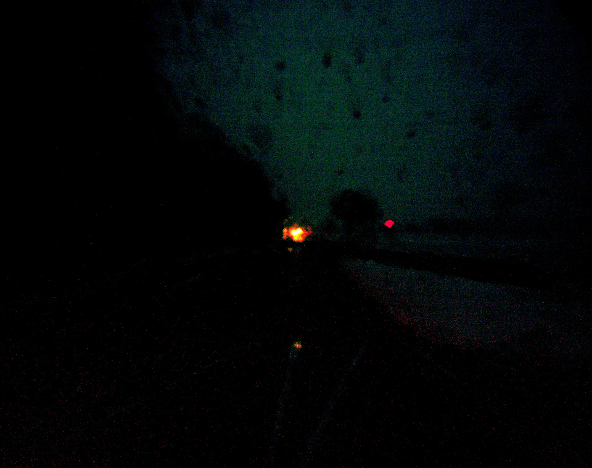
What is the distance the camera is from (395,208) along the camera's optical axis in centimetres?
1870

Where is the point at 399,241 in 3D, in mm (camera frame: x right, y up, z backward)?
(11068, -516, -22488)

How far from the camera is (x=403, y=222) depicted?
724 inches

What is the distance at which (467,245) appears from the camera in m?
15.6

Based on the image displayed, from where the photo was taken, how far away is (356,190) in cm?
3396

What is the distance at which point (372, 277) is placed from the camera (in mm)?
6971

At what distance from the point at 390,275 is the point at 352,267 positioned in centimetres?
211

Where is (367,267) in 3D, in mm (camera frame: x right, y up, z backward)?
(2947, -1316, -8679)

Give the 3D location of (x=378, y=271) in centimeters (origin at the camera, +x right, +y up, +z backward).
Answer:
(305, -132, -783)

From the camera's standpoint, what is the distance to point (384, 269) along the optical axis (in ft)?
27.4

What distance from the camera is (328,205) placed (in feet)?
152

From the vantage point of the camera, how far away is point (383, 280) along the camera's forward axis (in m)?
6.36

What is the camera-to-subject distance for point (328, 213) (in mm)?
44791

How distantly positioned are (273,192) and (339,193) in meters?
15.7
